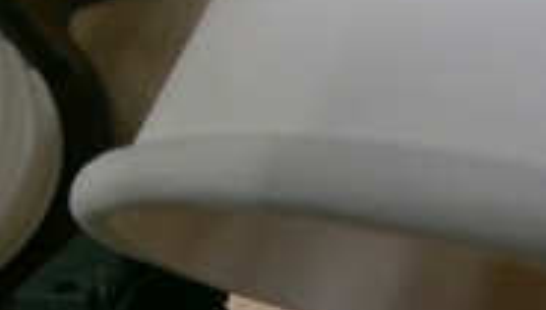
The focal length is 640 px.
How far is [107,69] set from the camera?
19.8 cm

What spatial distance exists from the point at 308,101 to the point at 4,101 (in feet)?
0.37

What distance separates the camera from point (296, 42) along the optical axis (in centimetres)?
5.7

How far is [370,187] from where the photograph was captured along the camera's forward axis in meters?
0.04

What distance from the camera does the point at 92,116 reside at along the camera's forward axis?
183 millimetres

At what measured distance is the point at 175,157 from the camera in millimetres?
56

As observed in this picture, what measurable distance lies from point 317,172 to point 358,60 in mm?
11

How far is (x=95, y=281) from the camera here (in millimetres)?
77

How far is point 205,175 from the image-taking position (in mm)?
52

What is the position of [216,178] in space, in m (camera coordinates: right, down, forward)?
(-0.004, 0.002, 0.052)

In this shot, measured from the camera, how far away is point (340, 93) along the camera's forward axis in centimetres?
5.1

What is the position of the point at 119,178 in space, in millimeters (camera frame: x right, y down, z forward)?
(-13, 2, 61)

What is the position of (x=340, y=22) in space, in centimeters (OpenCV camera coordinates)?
(0.6, -1.1, 5.5)

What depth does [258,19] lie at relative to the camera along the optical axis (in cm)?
6.4
